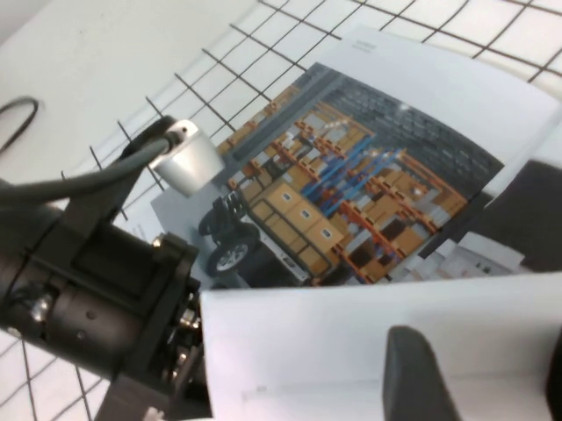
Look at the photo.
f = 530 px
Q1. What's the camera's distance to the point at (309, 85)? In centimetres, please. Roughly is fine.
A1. 43

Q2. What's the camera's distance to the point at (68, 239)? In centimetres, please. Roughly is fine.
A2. 21

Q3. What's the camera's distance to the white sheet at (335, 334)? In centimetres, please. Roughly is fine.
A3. 14

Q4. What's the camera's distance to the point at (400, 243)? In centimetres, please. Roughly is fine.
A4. 29

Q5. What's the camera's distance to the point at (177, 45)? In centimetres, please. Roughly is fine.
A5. 61

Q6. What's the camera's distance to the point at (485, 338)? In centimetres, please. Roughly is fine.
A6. 14

